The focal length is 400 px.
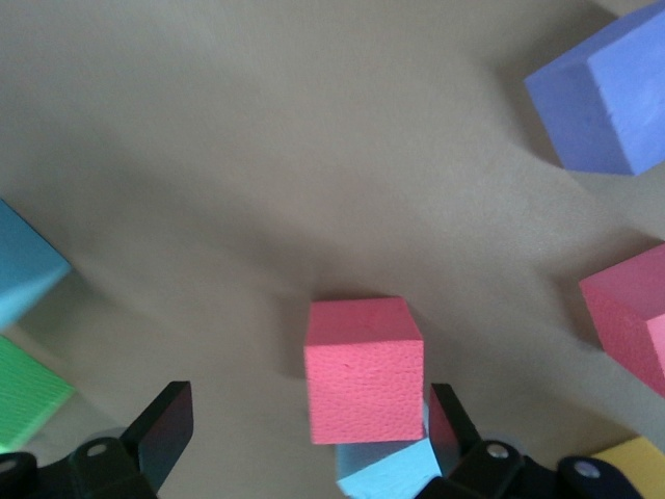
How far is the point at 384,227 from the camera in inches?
9.75

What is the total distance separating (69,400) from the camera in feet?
0.919

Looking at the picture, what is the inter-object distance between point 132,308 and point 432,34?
0.246 meters

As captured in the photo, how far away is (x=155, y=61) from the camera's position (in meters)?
0.222

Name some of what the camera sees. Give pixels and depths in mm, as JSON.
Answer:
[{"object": "red block", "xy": [364, 365], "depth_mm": 202}]

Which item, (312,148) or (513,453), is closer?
(513,453)

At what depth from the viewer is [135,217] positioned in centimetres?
24.6

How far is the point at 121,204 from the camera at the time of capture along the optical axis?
243 mm

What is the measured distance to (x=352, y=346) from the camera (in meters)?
0.199

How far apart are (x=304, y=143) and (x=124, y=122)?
0.105m

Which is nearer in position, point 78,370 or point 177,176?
point 177,176

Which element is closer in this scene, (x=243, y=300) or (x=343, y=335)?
(x=343, y=335)

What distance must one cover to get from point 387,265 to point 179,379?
16.2cm

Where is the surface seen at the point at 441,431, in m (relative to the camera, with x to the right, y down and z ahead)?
(0.035, 0.059, 0.134)

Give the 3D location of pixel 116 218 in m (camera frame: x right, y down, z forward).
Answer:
(-0.134, -0.021, 0.246)

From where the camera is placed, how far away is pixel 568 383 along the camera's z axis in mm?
278

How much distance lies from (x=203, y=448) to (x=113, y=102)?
9.38 inches

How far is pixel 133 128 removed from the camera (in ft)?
0.760
